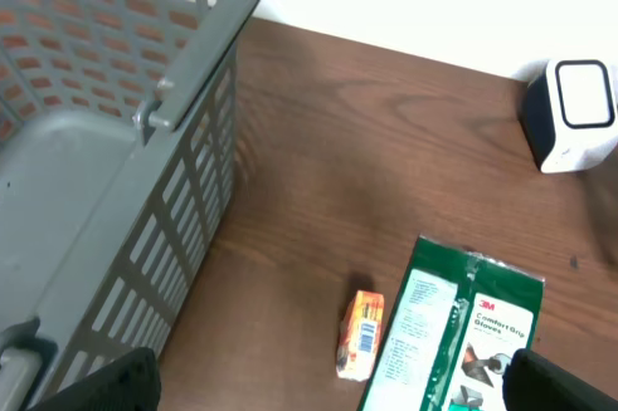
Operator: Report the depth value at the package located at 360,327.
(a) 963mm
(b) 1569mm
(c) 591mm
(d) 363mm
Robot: (d)
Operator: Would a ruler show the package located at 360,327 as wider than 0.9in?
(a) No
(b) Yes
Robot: (b)
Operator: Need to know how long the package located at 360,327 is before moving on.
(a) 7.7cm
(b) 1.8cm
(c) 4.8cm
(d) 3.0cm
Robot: (a)
